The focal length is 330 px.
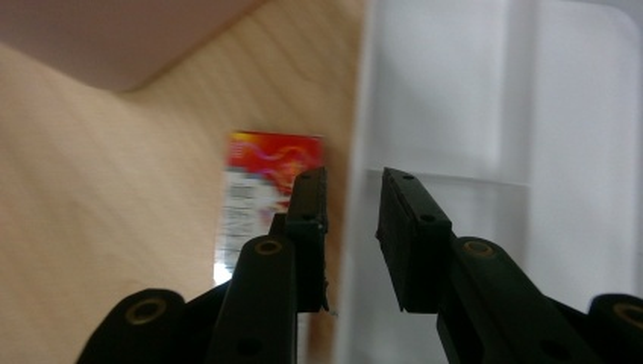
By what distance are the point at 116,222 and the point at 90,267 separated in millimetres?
24

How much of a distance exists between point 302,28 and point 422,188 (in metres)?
0.118

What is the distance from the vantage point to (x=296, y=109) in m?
0.166

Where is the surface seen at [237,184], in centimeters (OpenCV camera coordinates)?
(-3.6, 0.1, 14.1)

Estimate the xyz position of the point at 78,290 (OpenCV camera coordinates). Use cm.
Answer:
(-11.5, 5.1, 15.4)

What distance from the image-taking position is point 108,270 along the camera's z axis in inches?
6.13

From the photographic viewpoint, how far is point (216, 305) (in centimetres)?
6.7

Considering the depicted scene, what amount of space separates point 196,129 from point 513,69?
6.59 inches

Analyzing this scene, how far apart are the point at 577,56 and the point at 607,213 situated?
0.279ft

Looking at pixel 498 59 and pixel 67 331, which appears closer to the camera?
pixel 67 331

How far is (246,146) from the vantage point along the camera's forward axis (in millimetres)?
141

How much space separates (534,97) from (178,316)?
0.193m

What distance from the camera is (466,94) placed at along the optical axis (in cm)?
17.1

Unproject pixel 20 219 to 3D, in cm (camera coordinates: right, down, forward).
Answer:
(-14.2, 1.8, 15.5)

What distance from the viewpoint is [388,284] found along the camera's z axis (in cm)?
16.3

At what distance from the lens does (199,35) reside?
0.164 metres

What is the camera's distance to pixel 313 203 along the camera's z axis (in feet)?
0.279

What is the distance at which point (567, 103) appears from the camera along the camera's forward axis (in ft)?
0.573

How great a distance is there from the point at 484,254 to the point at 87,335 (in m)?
0.176
